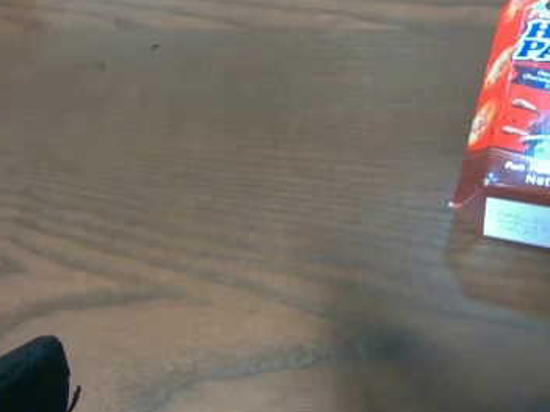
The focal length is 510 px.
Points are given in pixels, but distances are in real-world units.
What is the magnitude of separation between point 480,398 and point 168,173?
182 mm

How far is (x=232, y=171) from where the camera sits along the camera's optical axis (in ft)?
0.859

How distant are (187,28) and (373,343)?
0.243 metres

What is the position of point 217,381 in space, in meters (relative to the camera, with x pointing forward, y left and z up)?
(0.206, 0.023, -0.070)

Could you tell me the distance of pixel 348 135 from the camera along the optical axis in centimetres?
25.5

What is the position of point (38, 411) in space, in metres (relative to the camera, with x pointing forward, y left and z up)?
(0.093, 0.041, -0.036)

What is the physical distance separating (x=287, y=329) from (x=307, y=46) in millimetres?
172

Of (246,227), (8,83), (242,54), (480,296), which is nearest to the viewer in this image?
(480,296)

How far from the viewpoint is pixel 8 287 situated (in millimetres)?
260

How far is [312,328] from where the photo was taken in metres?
0.207

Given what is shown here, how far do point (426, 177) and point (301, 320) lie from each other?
8.6cm

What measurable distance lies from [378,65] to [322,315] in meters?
0.145

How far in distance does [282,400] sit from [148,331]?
0.068 meters

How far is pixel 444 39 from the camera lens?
274 millimetres

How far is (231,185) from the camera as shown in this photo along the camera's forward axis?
10.12 inches

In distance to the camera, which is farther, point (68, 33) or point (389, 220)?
point (68, 33)

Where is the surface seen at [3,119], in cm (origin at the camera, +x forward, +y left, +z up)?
(33.6, 17.4, 5.6)

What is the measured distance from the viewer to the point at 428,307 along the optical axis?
19.8 cm

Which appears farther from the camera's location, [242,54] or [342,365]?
[242,54]

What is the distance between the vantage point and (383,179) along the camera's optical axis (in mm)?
236

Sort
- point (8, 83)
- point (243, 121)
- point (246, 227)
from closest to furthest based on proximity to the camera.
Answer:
point (246, 227), point (243, 121), point (8, 83)

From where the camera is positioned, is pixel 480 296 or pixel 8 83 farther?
pixel 8 83

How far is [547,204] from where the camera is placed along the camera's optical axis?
0.560 ft
